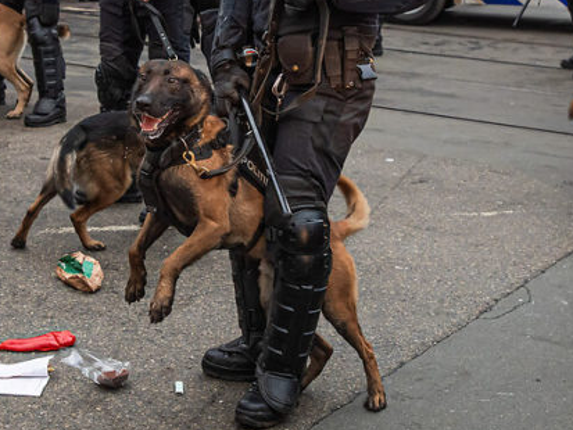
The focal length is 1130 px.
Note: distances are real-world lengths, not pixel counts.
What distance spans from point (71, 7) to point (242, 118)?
10057 millimetres

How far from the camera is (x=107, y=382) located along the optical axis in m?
3.87

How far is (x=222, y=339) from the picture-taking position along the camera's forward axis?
4395 millimetres

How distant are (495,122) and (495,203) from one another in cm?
217

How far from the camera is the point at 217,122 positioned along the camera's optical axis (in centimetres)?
373

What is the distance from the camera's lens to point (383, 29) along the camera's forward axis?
13.0m

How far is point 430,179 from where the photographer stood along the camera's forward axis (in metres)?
6.88

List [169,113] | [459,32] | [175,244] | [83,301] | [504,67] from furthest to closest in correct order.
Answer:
[459,32] > [504,67] > [175,244] > [83,301] > [169,113]

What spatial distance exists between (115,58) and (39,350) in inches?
94.9

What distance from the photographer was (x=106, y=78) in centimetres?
620

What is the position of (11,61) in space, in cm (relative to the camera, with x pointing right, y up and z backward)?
(-195, 108, -788)

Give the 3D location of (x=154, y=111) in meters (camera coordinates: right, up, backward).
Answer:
(-0.42, 0.33, -3.56)

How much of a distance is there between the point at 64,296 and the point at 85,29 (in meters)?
7.54

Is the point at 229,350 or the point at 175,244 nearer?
the point at 229,350

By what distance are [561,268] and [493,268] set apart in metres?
0.33

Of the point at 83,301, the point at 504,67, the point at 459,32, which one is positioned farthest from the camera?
the point at 459,32

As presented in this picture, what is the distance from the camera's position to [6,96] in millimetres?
8702

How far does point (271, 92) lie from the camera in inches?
146

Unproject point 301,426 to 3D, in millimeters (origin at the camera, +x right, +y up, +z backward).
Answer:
(46, -682, -3734)

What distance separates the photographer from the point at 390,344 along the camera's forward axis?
4.42 metres

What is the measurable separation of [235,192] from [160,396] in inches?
30.7

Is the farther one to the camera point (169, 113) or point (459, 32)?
point (459, 32)

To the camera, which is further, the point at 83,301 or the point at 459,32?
the point at 459,32
